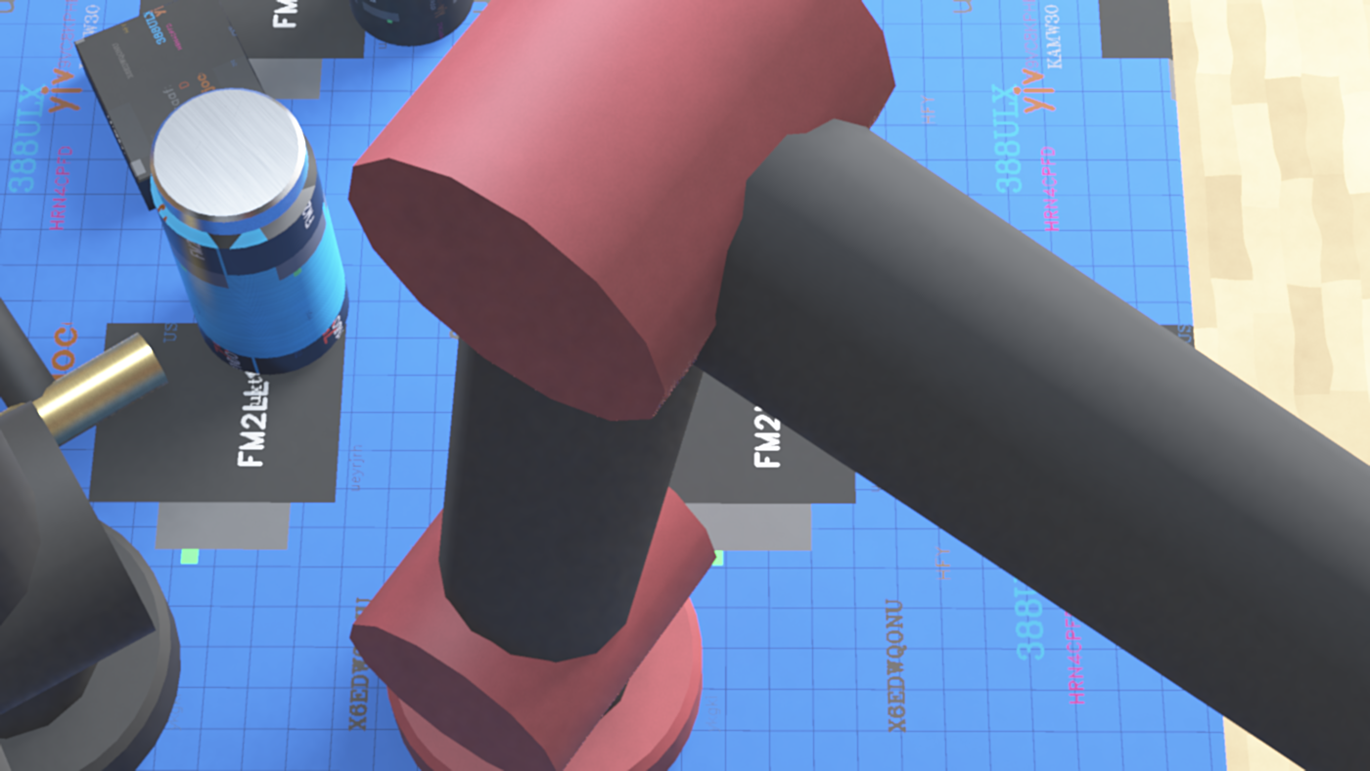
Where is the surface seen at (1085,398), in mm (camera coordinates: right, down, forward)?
(106, 4, 778)

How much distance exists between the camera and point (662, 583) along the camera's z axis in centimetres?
118.4

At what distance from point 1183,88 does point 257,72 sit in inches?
44.48

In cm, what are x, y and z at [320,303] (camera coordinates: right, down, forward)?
(-16.4, -3.7, 132.4)

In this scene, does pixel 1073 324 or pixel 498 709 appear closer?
pixel 1073 324

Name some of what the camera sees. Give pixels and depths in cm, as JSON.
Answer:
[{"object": "jar", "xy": [250, 230], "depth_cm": 124.2}]

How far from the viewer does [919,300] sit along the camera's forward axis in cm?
77.4

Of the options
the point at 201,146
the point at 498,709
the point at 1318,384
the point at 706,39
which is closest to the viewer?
the point at 706,39

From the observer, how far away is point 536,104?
2.476 ft

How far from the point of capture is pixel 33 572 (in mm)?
1157

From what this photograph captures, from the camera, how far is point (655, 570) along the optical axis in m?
1.180

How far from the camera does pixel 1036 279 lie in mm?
789

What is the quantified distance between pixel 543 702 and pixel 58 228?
0.400 m

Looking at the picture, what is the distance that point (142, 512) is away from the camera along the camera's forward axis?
133.5cm

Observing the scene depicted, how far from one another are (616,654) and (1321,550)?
17.39 inches

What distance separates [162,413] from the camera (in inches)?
53.39

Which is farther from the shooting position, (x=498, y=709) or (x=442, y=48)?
(x=442, y=48)

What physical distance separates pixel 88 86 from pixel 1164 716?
59.7 cm
